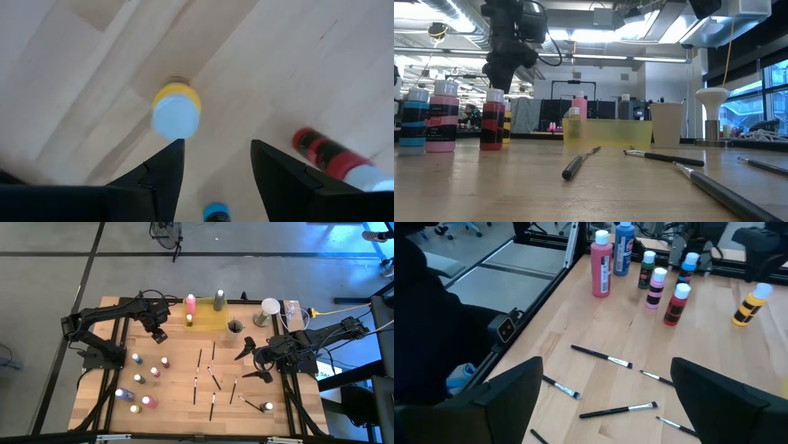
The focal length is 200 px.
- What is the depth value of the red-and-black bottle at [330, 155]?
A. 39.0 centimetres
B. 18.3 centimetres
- B
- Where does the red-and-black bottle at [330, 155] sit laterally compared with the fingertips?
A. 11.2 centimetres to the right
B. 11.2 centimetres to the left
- A
